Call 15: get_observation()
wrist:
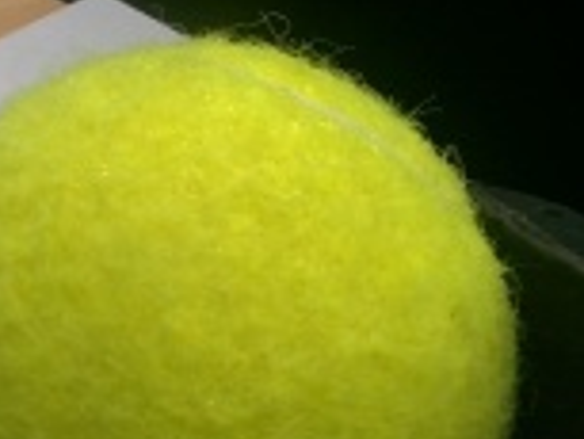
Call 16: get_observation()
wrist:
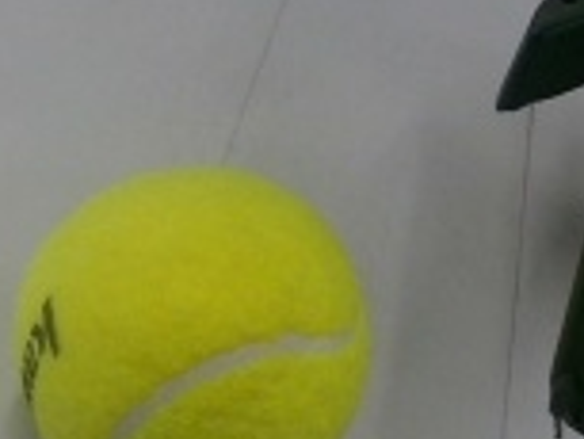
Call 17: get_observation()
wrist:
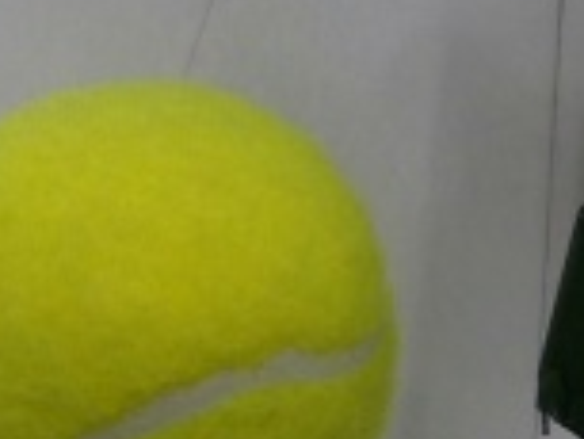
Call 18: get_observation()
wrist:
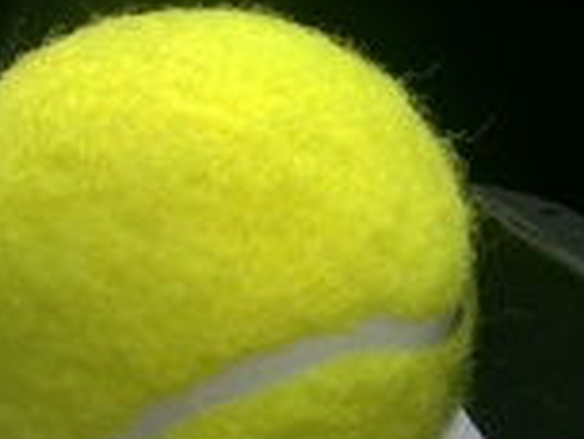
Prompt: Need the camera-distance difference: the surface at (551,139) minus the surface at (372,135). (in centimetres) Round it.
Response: It's 107 centimeters deeper.

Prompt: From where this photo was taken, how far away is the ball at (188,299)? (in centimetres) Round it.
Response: Depth: 8 centimeters.

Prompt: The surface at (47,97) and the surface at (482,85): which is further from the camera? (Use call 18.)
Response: The surface at (482,85) is further away.

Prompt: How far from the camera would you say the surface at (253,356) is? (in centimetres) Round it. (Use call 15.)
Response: Close to 8 centimeters.

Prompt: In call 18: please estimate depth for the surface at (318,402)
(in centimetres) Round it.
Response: 8 centimeters from the camera.

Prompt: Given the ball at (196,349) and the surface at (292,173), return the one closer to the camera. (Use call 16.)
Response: That would be the ball at (196,349).

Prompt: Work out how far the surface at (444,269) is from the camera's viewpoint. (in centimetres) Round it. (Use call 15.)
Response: Depth: 9 centimeters.

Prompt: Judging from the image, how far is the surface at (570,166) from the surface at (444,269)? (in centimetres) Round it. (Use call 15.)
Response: That's roughly 107 centimeters.

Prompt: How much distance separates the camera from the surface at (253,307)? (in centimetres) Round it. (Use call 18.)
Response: 8 centimeters.

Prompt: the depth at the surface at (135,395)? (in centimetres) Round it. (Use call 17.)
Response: The camera is 8 centimeters from the surface at (135,395).

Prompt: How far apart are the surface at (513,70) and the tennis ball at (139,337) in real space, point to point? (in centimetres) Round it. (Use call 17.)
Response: approx 18 centimeters

